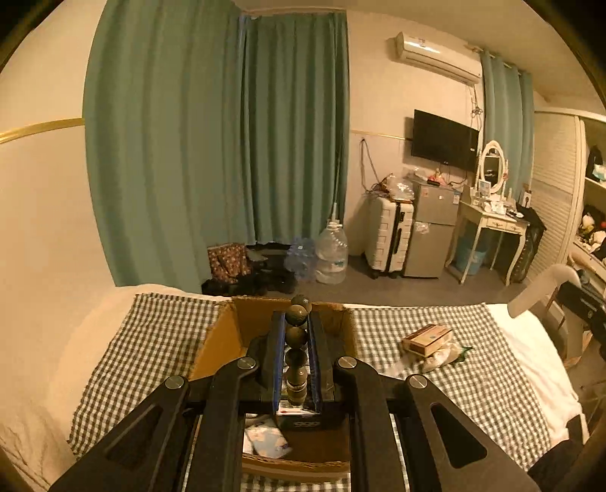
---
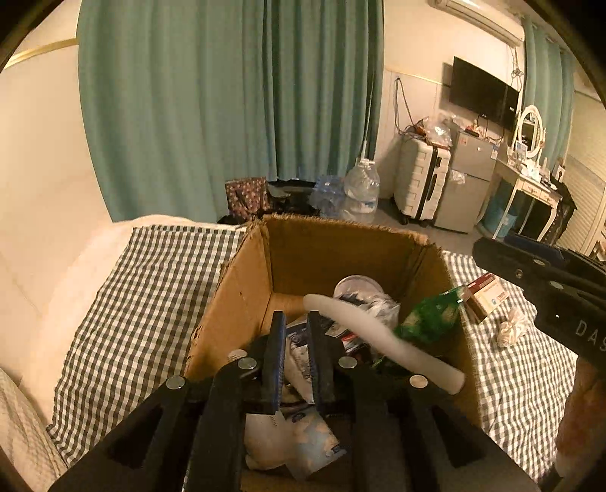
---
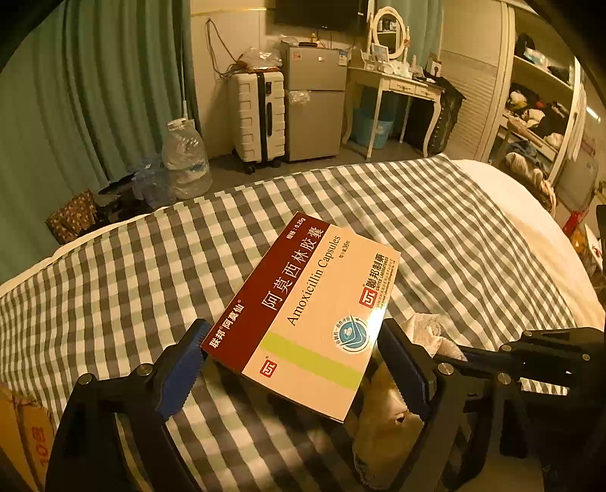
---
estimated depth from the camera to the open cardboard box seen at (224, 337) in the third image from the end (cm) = 37.6
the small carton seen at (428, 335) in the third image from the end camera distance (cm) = 44.3
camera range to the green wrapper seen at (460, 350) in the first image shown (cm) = 38.7
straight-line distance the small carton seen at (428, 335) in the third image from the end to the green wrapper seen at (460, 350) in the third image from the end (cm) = 9.0
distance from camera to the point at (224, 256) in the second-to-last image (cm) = 41.8
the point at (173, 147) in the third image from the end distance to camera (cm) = 91.6
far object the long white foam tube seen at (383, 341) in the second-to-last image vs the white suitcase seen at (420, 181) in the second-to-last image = white suitcase
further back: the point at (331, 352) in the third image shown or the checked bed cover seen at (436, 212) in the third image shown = checked bed cover seen at (436, 212) in the third image shown
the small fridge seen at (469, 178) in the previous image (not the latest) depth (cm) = 124.2
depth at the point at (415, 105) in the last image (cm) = 157.3
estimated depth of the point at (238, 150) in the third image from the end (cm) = 179.6
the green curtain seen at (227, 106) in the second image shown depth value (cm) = 111.5
